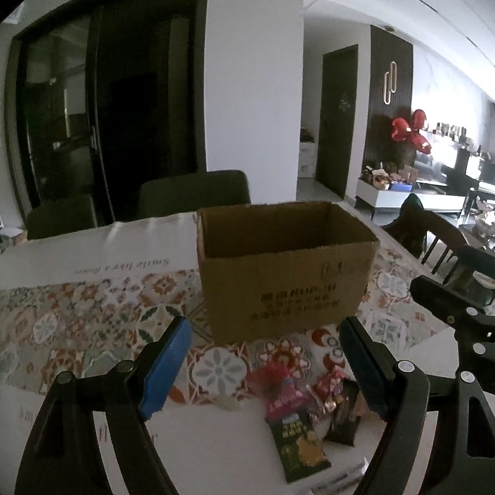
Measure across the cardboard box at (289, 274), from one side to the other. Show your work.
True size ~ 20.5 cm
Opposite edges: (284, 203), (294, 331)
Size in pixels = sqrt((294 - 284)**2 + (331 - 203)**2) = 128 px
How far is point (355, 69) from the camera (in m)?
1.997
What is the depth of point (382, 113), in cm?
203.9
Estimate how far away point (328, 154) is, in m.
3.095
